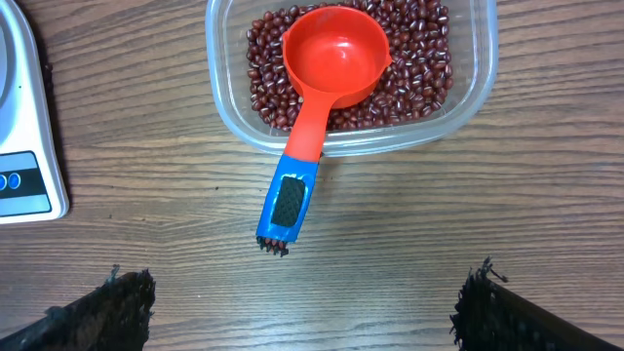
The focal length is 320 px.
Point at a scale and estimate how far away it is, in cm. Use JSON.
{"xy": [33, 195], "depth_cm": 27.5}
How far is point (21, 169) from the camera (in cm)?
27.1
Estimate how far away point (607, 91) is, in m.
0.222
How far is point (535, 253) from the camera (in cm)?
23.8
